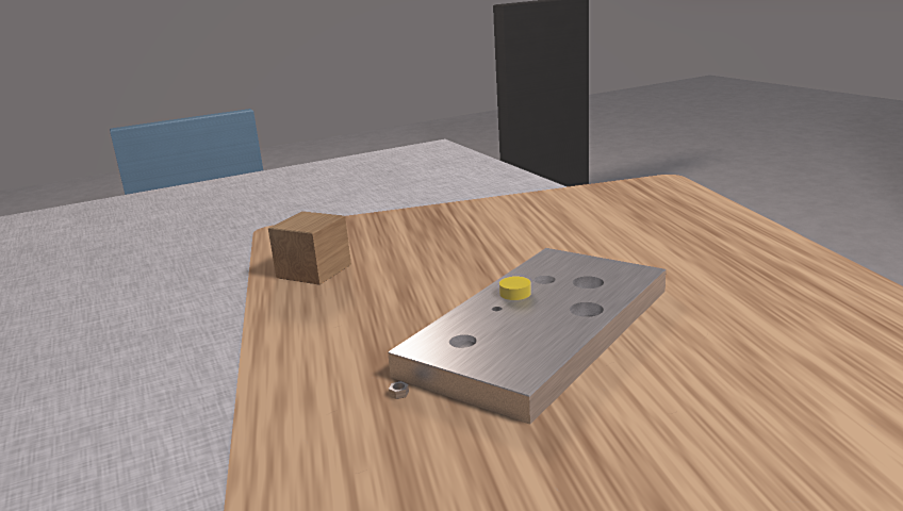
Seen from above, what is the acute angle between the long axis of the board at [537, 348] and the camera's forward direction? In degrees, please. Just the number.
37
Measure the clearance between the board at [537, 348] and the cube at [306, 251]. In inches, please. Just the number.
5.4
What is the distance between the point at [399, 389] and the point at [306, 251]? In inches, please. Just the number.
7.2
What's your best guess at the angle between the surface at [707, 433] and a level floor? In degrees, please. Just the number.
0
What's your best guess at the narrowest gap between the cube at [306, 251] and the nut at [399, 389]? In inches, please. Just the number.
6.8
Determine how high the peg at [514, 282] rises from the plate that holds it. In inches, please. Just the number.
0.3
